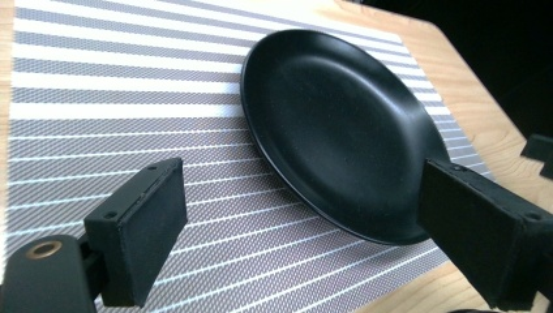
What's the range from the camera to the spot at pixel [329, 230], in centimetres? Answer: 20.5 cm
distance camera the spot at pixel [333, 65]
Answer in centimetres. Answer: 28.9 cm
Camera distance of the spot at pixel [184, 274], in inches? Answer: 5.9 in
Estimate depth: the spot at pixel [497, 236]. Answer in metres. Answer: 0.066 m
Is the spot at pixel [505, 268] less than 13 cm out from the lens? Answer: Yep
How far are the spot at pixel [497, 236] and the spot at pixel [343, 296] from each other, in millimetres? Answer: 139 mm
